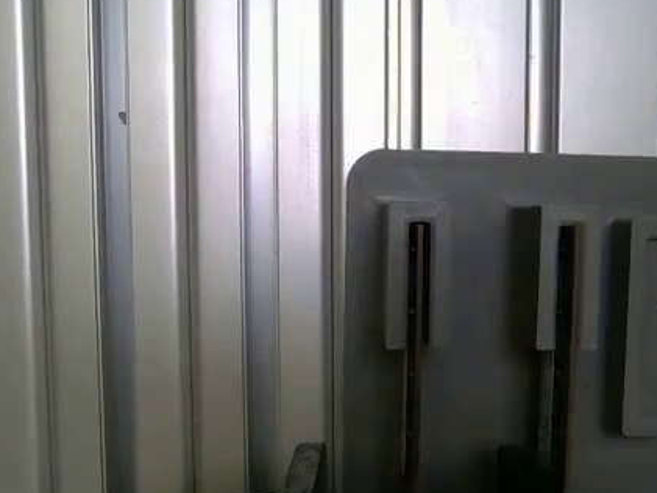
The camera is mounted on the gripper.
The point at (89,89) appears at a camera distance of 0.171 meters.
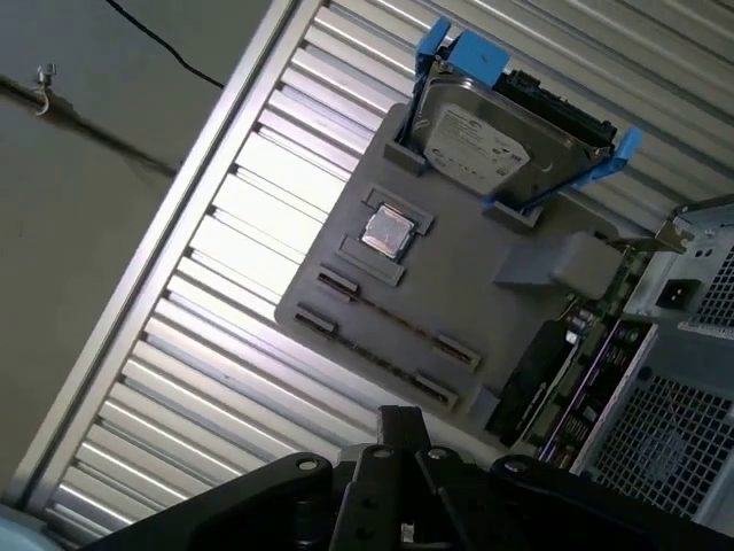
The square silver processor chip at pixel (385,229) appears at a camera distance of 0.357 meters.
